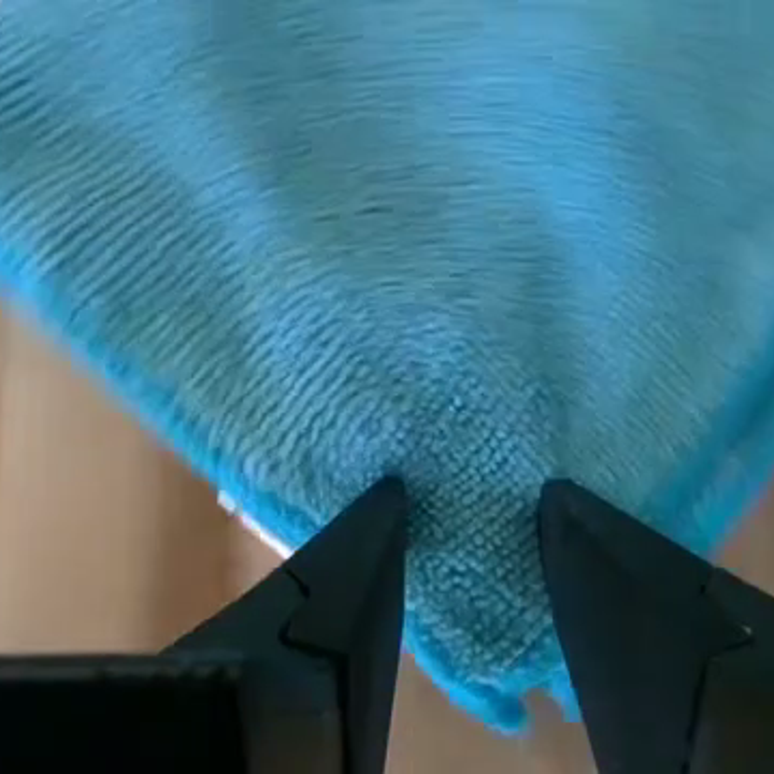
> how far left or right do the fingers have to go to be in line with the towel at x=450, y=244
Left: 0.5 cm.
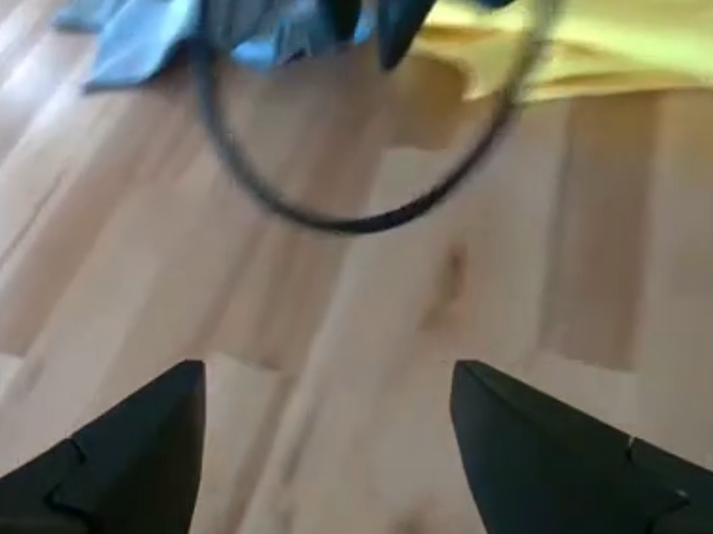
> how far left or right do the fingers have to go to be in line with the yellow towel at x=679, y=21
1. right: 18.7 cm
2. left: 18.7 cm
1.
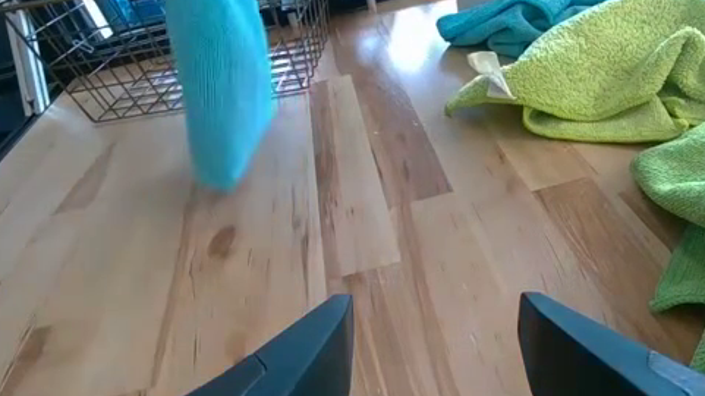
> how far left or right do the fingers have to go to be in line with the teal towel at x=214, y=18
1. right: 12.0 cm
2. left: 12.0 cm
2.
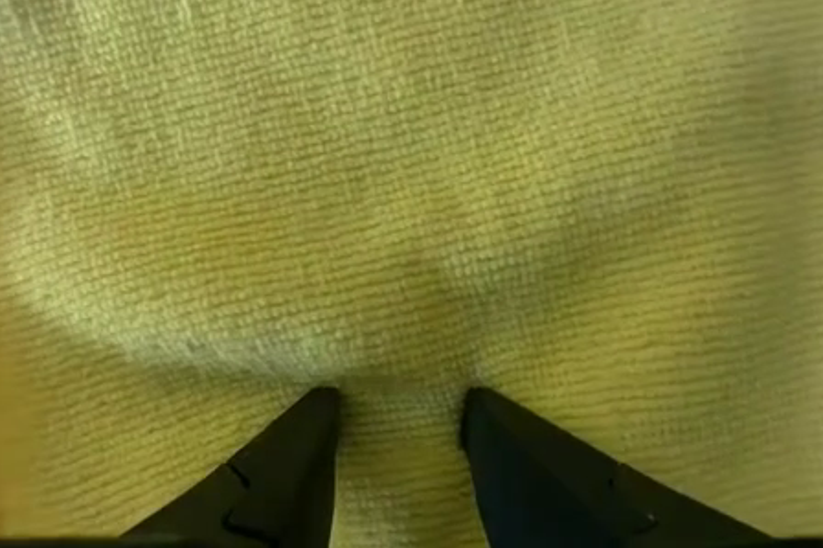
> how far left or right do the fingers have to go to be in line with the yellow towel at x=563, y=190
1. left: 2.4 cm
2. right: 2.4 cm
2.
